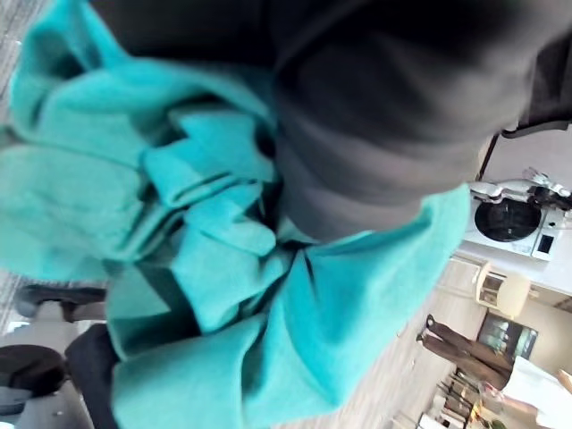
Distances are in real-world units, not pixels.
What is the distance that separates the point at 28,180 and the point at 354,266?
96mm

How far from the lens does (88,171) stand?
7.3 centimetres

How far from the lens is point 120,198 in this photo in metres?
0.08

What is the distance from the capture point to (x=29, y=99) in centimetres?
6.8

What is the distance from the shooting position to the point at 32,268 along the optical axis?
0.09 metres

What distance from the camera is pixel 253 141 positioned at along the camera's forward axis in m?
0.07

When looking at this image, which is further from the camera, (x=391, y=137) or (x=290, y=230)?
(x=290, y=230)

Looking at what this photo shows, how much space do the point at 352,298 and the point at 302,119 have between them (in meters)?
0.05

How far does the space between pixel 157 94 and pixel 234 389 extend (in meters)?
0.08

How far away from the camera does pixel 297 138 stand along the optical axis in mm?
66

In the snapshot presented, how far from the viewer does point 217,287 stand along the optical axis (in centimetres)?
7.9

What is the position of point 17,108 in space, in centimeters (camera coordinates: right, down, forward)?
(-7.1, -3.0, 6.9)

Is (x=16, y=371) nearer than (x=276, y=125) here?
No

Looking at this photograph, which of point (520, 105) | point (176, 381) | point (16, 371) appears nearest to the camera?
point (520, 105)

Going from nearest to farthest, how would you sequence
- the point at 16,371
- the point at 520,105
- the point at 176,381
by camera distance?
the point at 520,105, the point at 176,381, the point at 16,371

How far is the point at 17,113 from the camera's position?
0.07m

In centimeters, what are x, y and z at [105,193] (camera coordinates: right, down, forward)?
(-5.3, -0.8, 7.6)

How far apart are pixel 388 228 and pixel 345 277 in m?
0.02

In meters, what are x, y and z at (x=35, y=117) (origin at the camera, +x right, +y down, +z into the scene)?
(-0.067, -0.027, 0.069)

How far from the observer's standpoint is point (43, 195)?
78 mm

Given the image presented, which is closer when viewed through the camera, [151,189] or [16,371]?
[151,189]

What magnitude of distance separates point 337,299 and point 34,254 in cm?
10.0
